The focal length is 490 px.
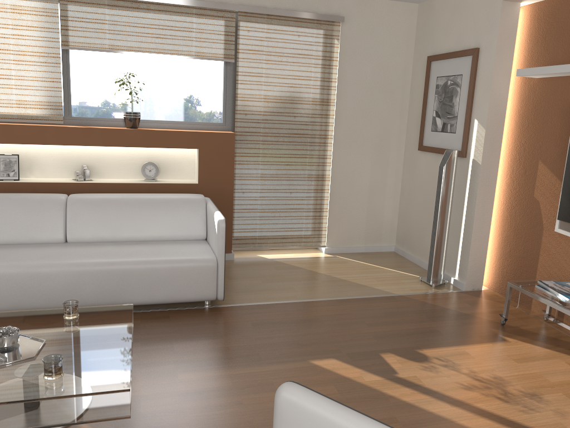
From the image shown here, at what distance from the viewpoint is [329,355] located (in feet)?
9.63

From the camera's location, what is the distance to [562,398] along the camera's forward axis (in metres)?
2.60

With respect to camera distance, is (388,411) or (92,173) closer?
(388,411)

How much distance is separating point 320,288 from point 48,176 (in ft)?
8.52

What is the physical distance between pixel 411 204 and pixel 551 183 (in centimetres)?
156

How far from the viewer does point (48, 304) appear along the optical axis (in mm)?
3201

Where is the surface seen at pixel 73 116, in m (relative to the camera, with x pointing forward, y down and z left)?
(4.42, -0.88, 1.89)

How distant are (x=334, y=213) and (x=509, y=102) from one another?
190 centimetres

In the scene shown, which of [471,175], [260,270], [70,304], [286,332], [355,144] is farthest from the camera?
[355,144]

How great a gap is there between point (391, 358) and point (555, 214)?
1.70 meters

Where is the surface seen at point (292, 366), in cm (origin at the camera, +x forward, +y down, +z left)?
(279, 86, -4)

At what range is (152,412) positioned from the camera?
7.58 ft

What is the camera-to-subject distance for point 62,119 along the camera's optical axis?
416 centimetres

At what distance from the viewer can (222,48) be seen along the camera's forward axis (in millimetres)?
4404

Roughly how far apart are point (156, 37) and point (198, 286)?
2220 millimetres

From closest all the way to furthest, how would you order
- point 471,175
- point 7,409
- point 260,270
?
point 7,409 → point 471,175 → point 260,270

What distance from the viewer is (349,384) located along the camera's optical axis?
2631 millimetres

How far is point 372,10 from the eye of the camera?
4.73m

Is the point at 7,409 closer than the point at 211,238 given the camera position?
Yes

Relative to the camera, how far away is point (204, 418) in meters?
2.28

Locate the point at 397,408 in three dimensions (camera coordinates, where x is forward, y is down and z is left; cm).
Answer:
(244, 96, -55)

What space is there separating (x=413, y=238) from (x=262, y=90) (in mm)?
2084

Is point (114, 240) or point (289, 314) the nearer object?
point (289, 314)
